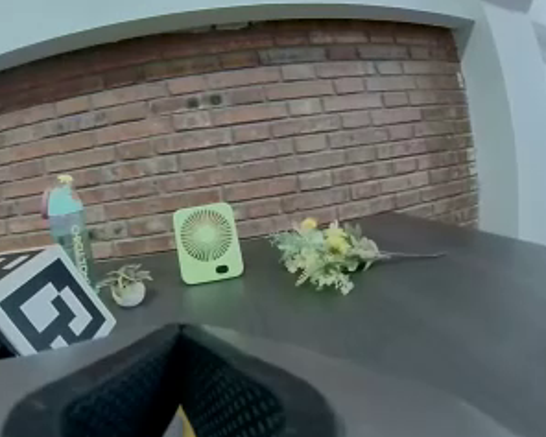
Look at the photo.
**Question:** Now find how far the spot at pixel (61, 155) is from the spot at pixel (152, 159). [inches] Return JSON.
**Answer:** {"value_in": 11.5}

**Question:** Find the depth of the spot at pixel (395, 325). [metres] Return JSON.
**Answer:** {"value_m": 0.380}

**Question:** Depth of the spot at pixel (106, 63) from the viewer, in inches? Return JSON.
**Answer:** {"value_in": 26.2}

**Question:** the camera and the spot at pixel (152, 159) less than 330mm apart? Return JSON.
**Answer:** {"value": false}

